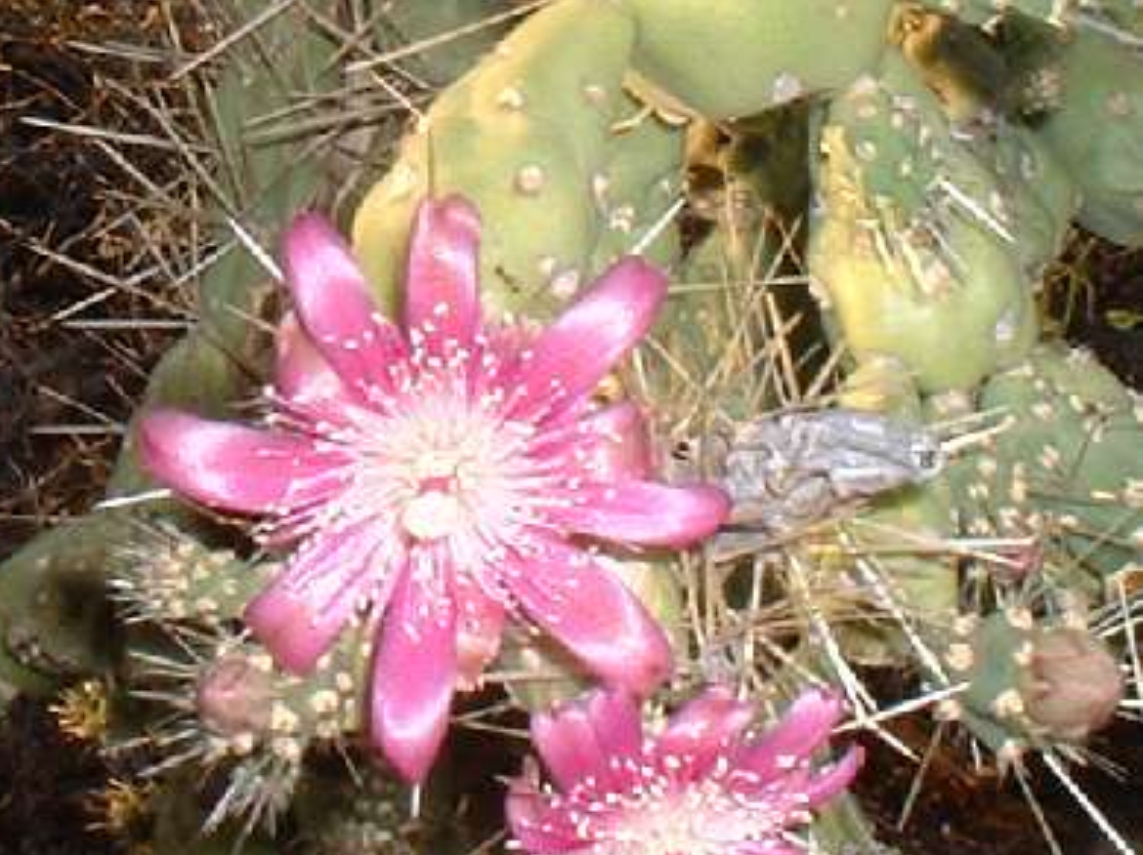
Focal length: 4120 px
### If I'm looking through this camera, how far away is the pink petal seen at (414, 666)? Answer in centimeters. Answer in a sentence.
The depth of the pink petal seen at (414, 666) is 43.6 cm.

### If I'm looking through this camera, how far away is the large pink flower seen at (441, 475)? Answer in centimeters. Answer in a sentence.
The depth of the large pink flower seen at (441, 475) is 43.4 cm.

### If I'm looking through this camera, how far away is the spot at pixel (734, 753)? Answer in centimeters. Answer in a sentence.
The depth of the spot at pixel (734, 753) is 45.4 cm.

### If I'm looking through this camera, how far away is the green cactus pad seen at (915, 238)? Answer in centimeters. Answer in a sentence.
The depth of the green cactus pad seen at (915, 238) is 50.7 cm.

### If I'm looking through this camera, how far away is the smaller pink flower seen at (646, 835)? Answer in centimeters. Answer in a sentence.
The depth of the smaller pink flower seen at (646, 835) is 45.9 cm.

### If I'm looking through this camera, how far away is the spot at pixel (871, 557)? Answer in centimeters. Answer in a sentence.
The depth of the spot at pixel (871, 557) is 49.3 cm.

